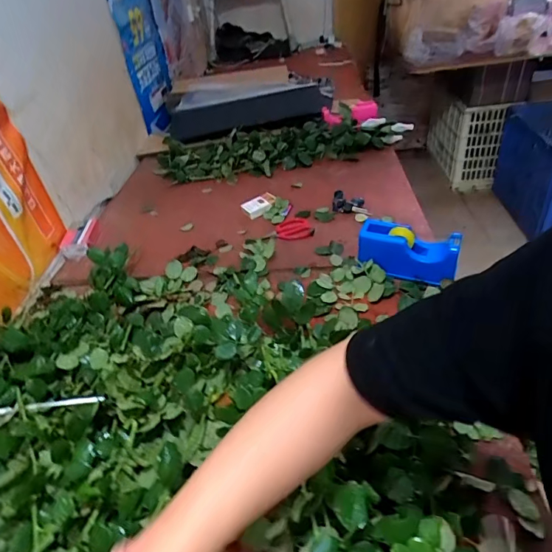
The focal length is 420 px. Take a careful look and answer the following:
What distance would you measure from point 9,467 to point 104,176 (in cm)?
110.4

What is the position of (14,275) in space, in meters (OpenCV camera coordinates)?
(-0.600, -0.001, 0.967)

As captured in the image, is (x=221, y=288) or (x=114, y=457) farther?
(x=221, y=288)

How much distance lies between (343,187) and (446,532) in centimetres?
117.8

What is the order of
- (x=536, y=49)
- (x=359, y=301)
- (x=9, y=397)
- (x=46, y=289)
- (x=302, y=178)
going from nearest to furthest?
(x=9, y=397), (x=359, y=301), (x=46, y=289), (x=302, y=178), (x=536, y=49)

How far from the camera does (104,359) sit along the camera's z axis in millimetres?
779

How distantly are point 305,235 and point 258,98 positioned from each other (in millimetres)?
1145

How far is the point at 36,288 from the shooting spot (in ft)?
3.373

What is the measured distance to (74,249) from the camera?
3.750ft

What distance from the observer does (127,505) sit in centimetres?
55.6

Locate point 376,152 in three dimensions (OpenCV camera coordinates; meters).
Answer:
(0.361, -0.442, 1.508)

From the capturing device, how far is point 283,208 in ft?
3.915

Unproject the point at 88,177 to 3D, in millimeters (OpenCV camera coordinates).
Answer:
(-614, -323, 1382)

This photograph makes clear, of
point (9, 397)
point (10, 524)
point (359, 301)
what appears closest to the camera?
point (10, 524)

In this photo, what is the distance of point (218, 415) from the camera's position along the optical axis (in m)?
0.633

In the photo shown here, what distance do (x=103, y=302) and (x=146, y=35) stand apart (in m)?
1.837

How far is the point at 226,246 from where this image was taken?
108.9cm

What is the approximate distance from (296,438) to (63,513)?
38.4 centimetres

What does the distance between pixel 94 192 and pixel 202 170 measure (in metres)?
0.378

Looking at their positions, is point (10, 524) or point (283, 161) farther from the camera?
point (283, 161)

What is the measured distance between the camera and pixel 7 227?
0.969 metres

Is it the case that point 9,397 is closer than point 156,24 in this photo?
Yes

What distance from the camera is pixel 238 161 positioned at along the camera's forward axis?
155.9 centimetres
